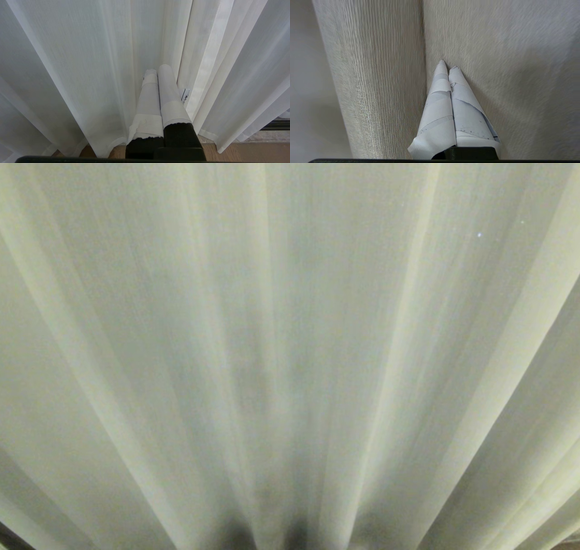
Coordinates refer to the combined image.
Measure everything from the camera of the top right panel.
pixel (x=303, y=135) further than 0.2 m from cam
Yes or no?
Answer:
yes
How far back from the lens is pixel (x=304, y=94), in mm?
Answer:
I'd say 429 mm.
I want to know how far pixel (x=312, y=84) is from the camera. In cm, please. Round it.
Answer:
Somewhere near 43 cm.
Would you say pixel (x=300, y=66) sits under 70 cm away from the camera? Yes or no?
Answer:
yes
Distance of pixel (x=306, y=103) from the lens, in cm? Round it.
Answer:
About 44 cm.
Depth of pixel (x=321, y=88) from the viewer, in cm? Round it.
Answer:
The camera is 44 cm from pixel (x=321, y=88).
